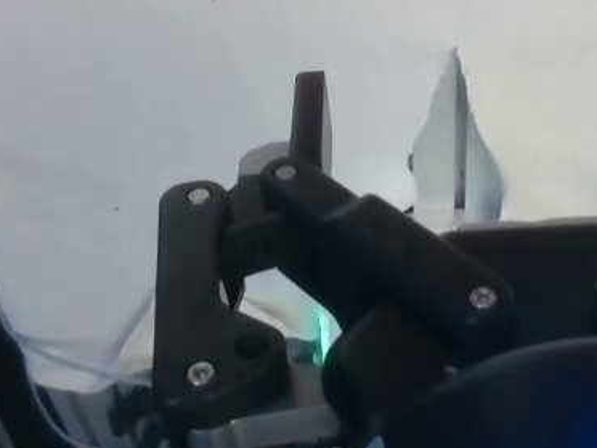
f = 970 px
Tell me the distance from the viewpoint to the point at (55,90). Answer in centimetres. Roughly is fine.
approx. 67 centimetres

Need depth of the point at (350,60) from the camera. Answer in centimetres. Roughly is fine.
approx. 64 centimetres

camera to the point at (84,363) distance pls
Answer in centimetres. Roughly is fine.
approx. 89 centimetres

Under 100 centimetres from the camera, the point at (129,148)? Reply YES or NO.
YES

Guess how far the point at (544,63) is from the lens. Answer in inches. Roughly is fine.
approx. 25 inches

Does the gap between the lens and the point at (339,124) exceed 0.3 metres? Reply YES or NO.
YES

